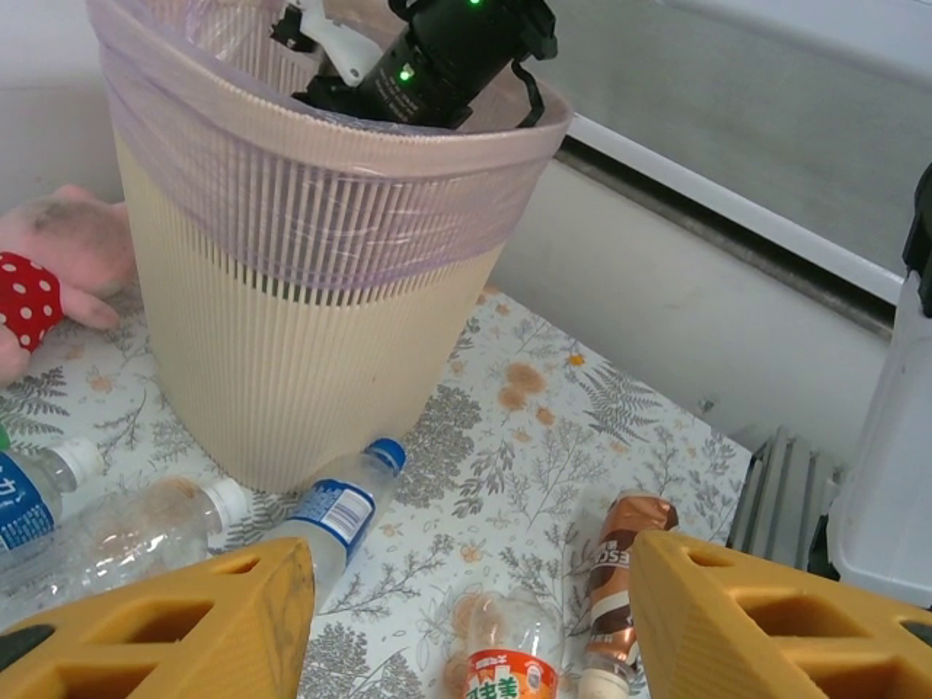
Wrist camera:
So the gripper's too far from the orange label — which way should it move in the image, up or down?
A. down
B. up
A
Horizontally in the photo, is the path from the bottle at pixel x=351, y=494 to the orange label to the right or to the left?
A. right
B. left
A
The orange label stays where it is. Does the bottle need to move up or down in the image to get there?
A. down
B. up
A
